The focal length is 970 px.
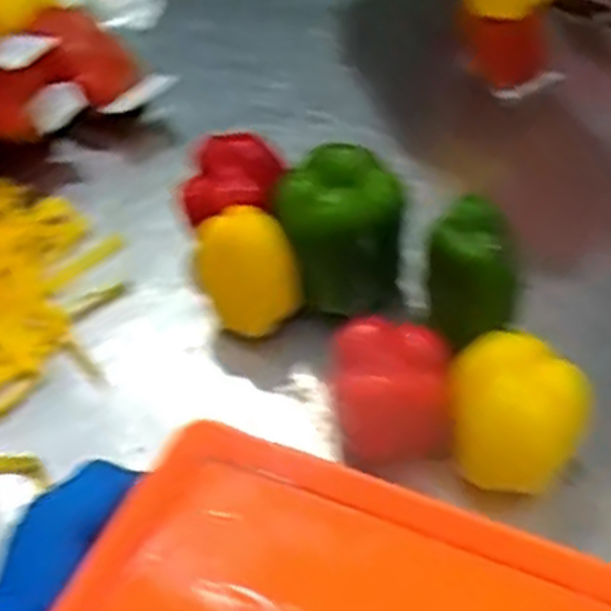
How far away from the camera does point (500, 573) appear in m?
0.48

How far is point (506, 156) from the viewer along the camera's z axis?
90.6 cm

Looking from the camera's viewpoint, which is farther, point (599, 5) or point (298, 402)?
point (599, 5)

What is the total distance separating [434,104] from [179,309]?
36.2 centimetres

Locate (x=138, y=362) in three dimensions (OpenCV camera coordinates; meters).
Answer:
(-0.121, 0.042, 0.716)

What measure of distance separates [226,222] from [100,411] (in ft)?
0.52

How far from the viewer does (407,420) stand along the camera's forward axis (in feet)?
2.06

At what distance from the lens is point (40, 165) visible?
85.5cm

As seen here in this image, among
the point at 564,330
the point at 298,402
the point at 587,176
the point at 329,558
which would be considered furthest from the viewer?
the point at 587,176

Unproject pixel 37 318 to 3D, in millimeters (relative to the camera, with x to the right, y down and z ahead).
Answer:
(-198, 11, 741)

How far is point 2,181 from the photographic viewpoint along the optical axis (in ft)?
2.75

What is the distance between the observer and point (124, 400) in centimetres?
68.9

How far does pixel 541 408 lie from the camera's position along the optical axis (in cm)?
61.2

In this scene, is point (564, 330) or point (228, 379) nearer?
point (228, 379)

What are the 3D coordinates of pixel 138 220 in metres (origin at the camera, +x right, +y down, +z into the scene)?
(-0.136, -0.068, 0.820)

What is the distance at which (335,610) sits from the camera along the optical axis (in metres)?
0.50

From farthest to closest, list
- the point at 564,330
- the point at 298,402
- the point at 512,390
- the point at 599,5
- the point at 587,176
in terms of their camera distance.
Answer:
the point at 599,5 → the point at 587,176 → the point at 564,330 → the point at 298,402 → the point at 512,390

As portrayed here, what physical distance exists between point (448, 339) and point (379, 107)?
1.296 feet

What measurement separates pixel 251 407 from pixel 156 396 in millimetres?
69

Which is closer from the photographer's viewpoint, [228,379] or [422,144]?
[228,379]

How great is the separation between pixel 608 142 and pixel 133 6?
487 mm

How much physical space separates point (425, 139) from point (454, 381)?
0.39 metres

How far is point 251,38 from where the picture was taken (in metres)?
0.93
